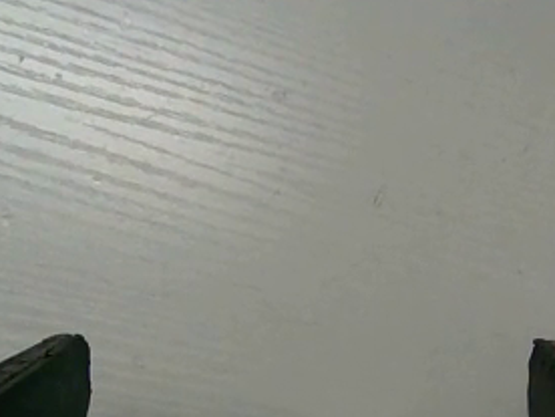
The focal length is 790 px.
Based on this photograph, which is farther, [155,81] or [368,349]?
[368,349]

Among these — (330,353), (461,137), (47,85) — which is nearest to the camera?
(47,85)

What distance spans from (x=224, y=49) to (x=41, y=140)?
0.209 feet

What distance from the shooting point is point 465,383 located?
0.939 ft

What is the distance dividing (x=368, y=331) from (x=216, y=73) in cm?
10.0

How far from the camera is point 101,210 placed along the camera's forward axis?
23.7cm

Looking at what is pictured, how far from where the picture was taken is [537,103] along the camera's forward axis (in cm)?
30.7

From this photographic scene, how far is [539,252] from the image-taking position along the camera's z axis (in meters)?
0.30

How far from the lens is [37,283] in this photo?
0.23 meters

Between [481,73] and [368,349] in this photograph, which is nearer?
[368,349]

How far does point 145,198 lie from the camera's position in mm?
243

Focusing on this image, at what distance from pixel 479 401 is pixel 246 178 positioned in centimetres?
12.3

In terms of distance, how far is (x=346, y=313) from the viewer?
26.8 centimetres

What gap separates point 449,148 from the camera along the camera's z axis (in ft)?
0.95

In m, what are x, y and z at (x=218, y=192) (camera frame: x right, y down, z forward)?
(-0.018, -0.005, 0.252)

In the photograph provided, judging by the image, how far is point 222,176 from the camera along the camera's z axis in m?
0.25

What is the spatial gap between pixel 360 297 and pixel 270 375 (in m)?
0.04

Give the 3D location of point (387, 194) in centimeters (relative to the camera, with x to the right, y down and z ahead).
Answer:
(3.9, -0.5, 27.7)

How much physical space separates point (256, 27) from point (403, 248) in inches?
3.56

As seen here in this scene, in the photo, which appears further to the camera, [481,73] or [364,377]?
[481,73]

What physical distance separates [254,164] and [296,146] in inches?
0.64

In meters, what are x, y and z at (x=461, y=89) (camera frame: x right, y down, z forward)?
(0.068, -0.044, 0.293)

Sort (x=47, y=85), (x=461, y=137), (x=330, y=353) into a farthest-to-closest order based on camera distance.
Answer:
(x=461, y=137), (x=330, y=353), (x=47, y=85)
